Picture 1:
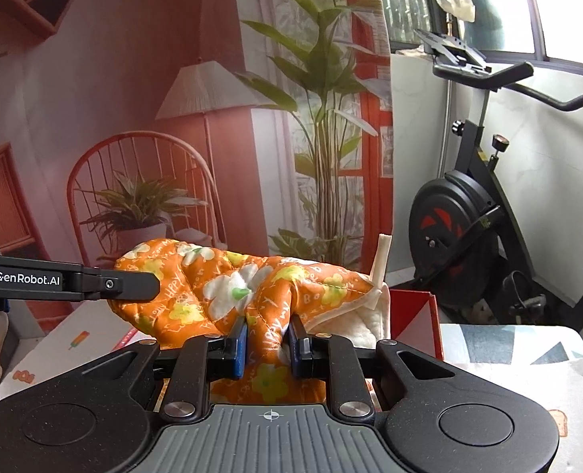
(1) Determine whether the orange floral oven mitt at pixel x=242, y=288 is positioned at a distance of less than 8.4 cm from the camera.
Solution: No
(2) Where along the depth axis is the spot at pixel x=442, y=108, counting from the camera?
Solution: 109.7 cm
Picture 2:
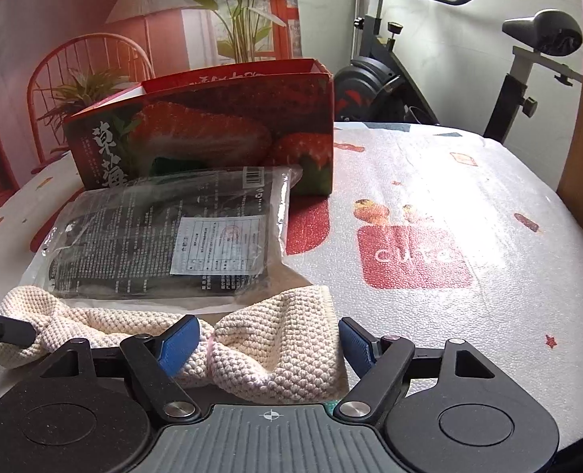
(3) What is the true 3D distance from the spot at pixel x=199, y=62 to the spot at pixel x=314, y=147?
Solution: 72.2 cm
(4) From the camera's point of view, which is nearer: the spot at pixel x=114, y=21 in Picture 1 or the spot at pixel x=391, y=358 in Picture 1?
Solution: The spot at pixel x=391, y=358 in Picture 1
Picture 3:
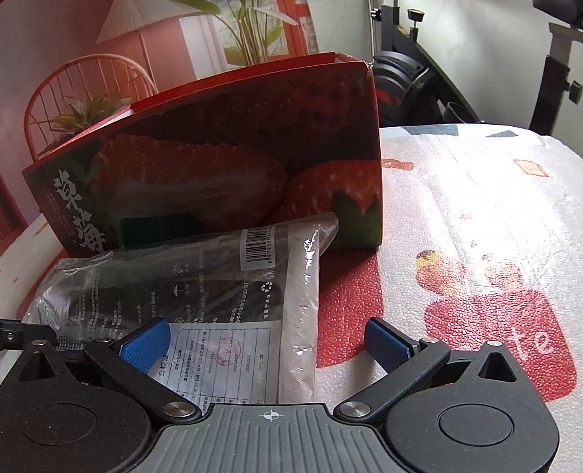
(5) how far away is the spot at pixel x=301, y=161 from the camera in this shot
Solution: 17.6 cm
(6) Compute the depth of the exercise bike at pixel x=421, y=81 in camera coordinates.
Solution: 76.4 cm
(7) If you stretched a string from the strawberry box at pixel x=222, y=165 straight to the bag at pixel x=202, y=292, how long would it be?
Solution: 8.1 cm
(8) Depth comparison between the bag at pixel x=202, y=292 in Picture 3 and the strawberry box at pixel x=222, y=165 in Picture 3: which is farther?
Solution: The strawberry box
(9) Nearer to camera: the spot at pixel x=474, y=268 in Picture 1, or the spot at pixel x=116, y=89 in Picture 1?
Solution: The spot at pixel x=116, y=89 in Picture 1
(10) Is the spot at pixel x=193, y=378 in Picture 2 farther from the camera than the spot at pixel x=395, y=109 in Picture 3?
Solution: No
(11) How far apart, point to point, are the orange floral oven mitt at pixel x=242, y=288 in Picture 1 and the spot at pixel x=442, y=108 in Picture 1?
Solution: 130.3 cm
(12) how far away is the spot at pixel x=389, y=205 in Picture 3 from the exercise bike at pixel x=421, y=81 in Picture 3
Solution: 74.8 cm
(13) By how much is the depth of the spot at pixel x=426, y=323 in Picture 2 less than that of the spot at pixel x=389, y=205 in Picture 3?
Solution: 7.3 cm
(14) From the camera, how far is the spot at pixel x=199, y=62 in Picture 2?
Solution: 76.8 cm
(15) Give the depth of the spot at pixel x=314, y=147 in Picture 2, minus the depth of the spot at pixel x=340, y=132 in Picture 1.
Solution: -44.7 cm
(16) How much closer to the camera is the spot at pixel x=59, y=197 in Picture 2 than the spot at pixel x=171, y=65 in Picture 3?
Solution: 27.8 cm
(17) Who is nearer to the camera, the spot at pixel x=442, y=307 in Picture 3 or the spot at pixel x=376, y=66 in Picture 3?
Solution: The spot at pixel x=442, y=307 in Picture 3
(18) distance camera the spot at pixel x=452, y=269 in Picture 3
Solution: 18.1 cm
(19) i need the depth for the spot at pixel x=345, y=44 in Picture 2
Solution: 124.5 cm
